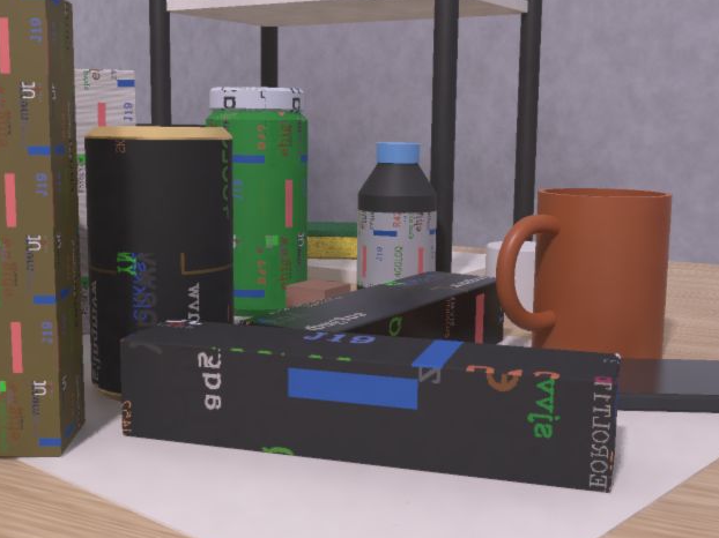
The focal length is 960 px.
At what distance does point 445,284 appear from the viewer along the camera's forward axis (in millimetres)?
532

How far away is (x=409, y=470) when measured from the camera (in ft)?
1.154

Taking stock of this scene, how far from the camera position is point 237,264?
613 mm

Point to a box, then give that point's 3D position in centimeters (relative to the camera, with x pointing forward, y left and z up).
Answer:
[377,401], at (35.2, -0.7, -4.8)

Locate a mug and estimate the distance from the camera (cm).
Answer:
(593, 270), 49.9 cm

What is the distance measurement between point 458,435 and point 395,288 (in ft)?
0.595

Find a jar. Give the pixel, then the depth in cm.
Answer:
(266,192), 60.6 cm

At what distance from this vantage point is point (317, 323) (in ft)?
1.390

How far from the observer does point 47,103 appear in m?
0.340

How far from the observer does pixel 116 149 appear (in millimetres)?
410

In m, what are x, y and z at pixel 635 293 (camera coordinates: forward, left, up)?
(0.501, -0.143, -0.013)

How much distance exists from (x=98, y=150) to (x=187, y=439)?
0.132 m

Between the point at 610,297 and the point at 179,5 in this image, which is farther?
the point at 179,5

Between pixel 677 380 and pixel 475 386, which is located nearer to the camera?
pixel 475 386

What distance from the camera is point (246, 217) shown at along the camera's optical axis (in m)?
0.607

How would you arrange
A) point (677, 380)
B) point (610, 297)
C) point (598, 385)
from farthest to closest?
point (610, 297) → point (677, 380) → point (598, 385)

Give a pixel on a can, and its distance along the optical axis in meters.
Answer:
[155,234], 0.414 meters

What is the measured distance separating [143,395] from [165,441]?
0.79 inches

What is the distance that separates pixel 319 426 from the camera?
0.360m

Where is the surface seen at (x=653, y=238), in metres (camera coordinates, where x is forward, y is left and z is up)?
(0.500, -0.152, 0.016)

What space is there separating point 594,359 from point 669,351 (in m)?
0.212
